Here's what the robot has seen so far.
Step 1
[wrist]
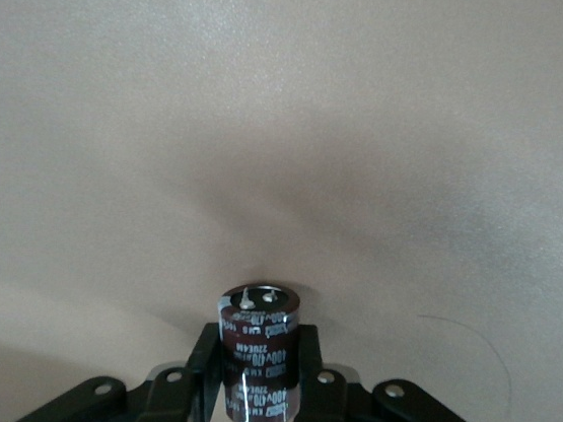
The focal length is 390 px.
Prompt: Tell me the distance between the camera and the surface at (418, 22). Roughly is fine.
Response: Approx. 14 centimeters.

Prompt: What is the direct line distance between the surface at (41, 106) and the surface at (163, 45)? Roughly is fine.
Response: Approx. 6 centimeters.

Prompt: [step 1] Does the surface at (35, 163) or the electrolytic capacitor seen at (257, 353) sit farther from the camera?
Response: The surface at (35, 163).

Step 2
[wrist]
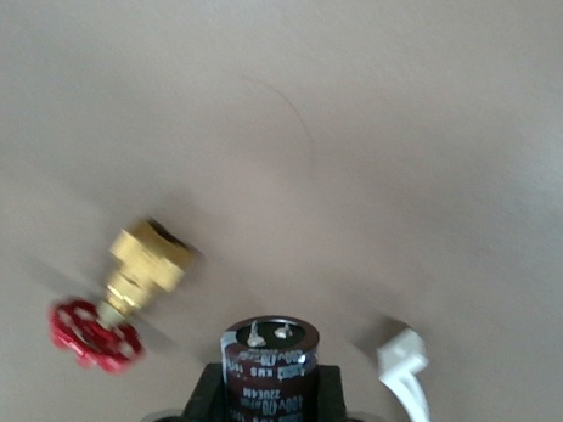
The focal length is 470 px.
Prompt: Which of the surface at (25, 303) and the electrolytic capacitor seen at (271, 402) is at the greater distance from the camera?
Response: The surface at (25, 303).

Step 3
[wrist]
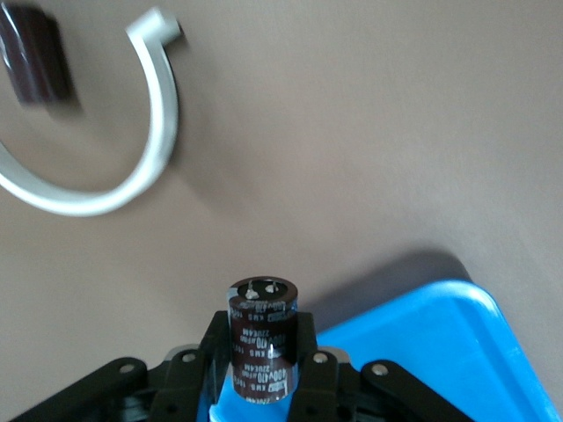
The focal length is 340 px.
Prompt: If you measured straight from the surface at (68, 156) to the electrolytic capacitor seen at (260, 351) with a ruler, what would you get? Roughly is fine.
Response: Approx. 23 centimeters.

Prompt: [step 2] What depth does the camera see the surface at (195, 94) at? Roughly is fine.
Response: Approx. 23 centimeters.

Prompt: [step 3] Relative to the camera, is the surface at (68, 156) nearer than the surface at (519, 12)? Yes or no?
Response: No.

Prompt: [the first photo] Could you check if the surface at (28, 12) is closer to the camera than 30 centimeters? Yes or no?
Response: Yes.

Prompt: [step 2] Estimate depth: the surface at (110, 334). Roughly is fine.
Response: Approx. 25 centimeters.

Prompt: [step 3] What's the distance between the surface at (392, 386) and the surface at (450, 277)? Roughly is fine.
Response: Approx. 20 centimeters.

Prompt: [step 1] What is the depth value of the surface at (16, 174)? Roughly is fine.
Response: Approx. 16 centimeters.

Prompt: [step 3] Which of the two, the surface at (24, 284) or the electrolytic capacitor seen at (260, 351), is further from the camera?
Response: The surface at (24, 284).

